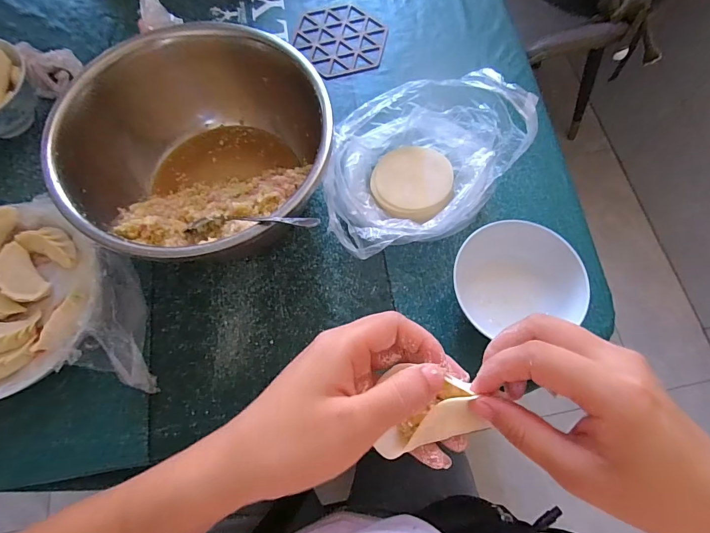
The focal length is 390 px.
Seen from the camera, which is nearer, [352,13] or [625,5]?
[352,13]

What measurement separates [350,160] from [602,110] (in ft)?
4.204

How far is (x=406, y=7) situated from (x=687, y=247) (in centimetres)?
110.4

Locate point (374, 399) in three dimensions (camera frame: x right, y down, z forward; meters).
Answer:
(0.009, 0.059, 0.173)

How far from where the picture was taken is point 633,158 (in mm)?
1242

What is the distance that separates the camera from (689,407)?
1.118 metres

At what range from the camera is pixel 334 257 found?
437 millimetres

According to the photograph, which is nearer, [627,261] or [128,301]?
[128,301]

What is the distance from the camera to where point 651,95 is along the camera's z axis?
1.144 metres

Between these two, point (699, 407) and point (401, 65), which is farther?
point (699, 407)

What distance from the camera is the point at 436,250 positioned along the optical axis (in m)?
0.438

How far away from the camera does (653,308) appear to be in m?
1.197

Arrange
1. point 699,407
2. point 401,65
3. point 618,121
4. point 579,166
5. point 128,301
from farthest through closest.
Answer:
point 579,166
point 618,121
point 699,407
point 401,65
point 128,301

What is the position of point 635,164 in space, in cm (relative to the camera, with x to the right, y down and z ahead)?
(91.6, -33.3, 123.3)

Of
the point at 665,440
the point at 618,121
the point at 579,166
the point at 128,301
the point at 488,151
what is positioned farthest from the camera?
the point at 579,166

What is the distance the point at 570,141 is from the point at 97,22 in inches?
55.68

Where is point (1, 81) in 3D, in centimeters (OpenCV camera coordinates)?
(-40.1, -21.1, 46.6)

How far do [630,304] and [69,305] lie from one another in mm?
1470

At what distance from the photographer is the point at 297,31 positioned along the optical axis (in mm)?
555

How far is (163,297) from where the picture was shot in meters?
0.425

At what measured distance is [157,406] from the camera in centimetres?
38.9

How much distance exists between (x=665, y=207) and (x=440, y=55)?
1053 millimetres

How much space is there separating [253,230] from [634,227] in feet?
4.530
